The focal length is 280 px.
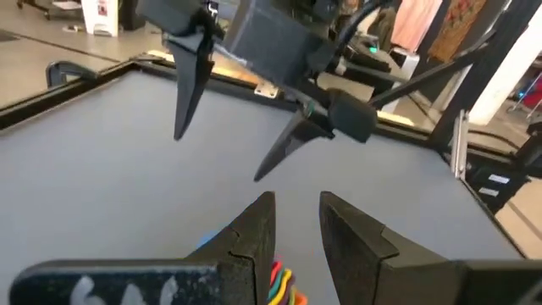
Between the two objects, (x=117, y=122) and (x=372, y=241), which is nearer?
(x=372, y=241)

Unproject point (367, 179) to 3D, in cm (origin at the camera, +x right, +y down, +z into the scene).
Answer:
(15.5, 3.9, 45.0)

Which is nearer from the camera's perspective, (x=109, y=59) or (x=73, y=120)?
(x=73, y=120)

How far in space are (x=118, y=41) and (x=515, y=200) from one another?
4410mm

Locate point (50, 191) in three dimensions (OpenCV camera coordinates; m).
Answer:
(-0.232, 0.037, 0.282)

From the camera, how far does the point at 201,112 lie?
0.505 meters

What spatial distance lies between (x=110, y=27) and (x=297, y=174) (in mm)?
3832

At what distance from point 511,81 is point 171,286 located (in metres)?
4.430

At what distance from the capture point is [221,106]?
0.545m

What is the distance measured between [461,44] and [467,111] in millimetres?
4035

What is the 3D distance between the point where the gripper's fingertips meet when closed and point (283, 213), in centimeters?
23.3

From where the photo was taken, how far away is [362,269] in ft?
0.219

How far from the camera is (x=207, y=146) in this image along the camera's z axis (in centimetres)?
41.6

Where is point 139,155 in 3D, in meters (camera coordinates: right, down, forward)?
(-0.178, 0.000, 0.362)

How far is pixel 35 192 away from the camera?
27.6 centimetres

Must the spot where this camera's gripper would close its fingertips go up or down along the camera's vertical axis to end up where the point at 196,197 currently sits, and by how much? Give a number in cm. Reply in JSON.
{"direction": "down", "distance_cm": 3.1}

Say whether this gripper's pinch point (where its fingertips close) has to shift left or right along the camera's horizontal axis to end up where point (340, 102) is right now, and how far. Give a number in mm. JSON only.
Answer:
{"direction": "right", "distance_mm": 37}

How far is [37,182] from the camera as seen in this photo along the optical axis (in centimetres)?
28.6

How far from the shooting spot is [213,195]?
1.095ft

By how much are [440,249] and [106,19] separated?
4015 mm

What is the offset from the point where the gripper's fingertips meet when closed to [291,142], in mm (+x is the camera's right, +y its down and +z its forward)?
(4, -29, 106)

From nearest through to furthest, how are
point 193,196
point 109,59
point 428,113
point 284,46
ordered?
1. point 284,46
2. point 193,196
3. point 109,59
4. point 428,113

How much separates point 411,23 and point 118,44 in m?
4.193

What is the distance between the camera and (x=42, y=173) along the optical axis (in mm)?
298

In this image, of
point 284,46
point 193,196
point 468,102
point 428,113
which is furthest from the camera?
point 428,113

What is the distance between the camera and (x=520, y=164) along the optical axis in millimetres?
633

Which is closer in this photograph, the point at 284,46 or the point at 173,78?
the point at 284,46
